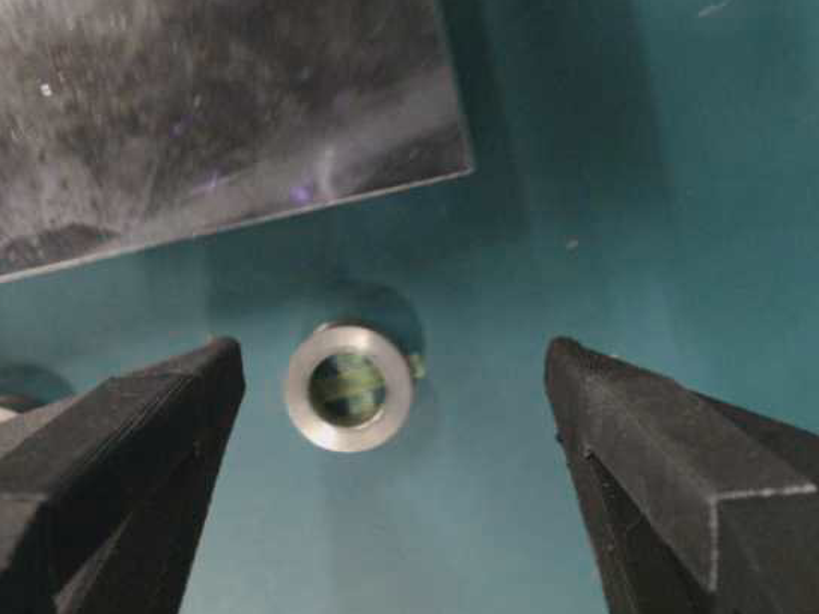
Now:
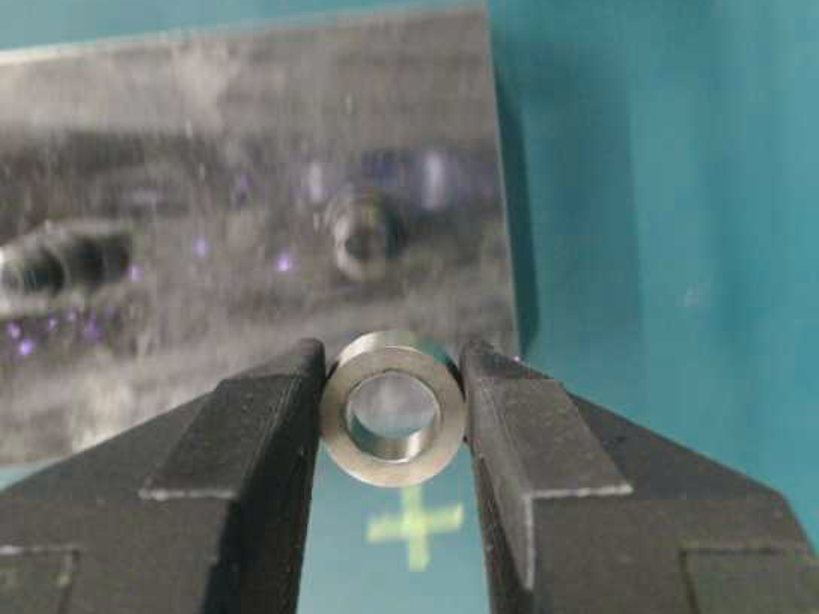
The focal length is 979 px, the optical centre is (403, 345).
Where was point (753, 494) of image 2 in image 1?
on the gripper
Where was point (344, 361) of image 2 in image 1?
moved
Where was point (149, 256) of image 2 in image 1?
out of view
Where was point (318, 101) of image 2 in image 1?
out of view
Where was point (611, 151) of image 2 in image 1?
out of view
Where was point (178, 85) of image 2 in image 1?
out of view
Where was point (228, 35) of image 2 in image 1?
out of view
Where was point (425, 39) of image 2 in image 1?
out of view
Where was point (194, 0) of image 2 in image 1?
out of view
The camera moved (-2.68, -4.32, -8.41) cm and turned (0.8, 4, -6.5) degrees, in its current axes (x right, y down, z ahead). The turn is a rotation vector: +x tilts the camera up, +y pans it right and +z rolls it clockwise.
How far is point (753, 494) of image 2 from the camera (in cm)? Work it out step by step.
Match in image 1: it moves with the camera, so can't triangulate
Estimated depth: about 8.9 cm
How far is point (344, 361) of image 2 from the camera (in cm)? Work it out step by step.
Match in image 1: it moved, so can't triangulate
Estimated depth: about 15.6 cm
